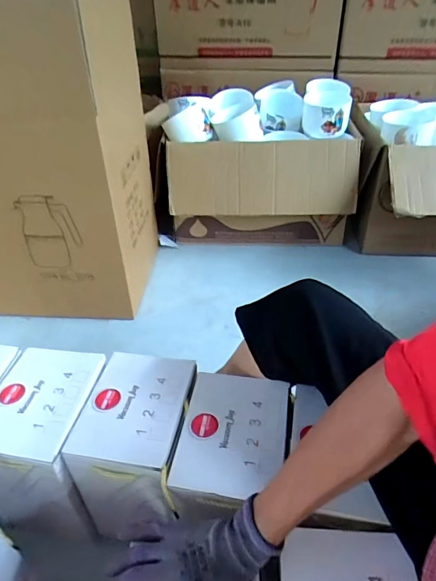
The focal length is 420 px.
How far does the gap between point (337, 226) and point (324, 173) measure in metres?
0.213

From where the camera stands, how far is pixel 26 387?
656 mm

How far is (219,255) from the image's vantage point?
139.9cm

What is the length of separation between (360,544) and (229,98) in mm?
1305

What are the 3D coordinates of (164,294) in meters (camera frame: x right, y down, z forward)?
(-0.158, 0.013, 1.235)

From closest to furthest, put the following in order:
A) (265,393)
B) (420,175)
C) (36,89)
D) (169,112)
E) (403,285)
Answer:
(265,393) < (36,89) < (420,175) < (403,285) < (169,112)

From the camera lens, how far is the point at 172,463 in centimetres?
55.1

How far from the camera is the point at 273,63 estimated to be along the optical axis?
5.412 feet

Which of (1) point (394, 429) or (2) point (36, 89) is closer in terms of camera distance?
(1) point (394, 429)

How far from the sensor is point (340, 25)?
156.0 centimetres

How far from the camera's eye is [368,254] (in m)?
1.445

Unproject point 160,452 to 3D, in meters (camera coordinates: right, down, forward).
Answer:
(-0.077, 0.217, 0.562)

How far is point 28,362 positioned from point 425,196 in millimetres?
1021

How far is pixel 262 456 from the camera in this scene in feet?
1.826

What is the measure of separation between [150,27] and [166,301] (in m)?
1.223

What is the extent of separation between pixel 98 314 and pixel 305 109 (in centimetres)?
90.4

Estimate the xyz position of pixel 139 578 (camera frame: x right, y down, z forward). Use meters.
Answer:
(-0.082, 0.299, 0.434)

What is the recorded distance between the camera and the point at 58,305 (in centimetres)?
117.6

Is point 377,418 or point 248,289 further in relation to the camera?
point 248,289

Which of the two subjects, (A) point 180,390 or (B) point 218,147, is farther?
(B) point 218,147

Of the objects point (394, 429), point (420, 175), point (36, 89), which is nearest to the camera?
point (394, 429)

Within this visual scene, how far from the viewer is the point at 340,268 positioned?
137.4cm

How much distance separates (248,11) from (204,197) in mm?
708
